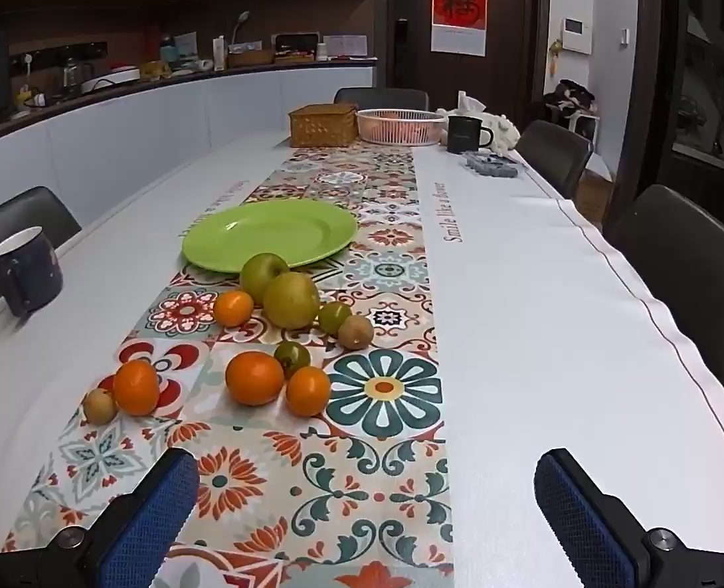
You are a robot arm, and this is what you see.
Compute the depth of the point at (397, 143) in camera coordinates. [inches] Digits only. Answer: 42.3
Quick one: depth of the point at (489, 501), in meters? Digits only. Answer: 0.218
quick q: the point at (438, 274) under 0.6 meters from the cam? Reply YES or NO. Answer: YES
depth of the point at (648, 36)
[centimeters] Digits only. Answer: 127.9
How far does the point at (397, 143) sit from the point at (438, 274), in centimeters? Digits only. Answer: 73.5
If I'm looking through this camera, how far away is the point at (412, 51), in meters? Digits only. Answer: 2.198
